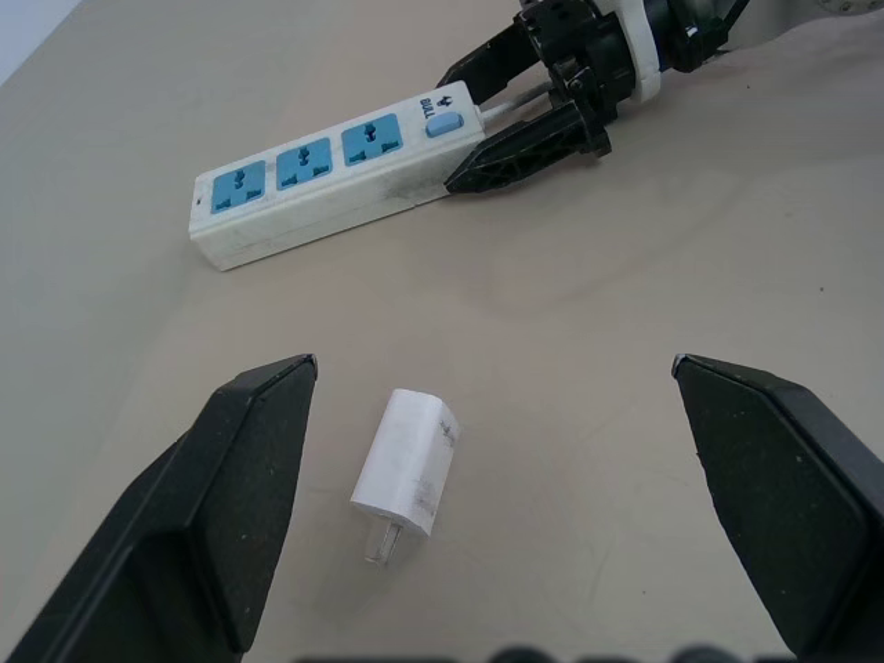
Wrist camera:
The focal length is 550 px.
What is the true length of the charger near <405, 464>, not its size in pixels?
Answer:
It comes to about 0.070 m.
